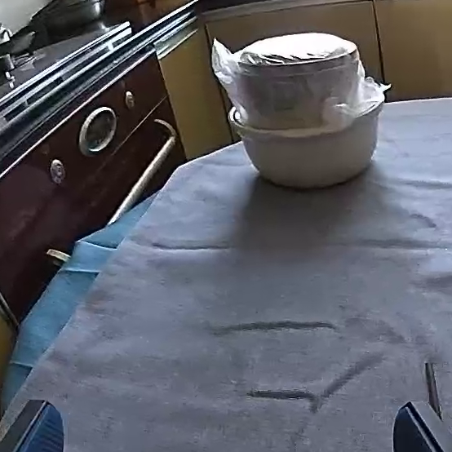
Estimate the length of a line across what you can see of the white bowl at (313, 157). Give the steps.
Real size ≈ 14.9 cm
Opposite edges: (245, 149), (376, 141)
Apparent size = √((376 - 245)² + (149 - 141)²) = 131 px
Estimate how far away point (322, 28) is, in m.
1.103
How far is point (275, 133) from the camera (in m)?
0.504
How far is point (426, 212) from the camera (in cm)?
47.3
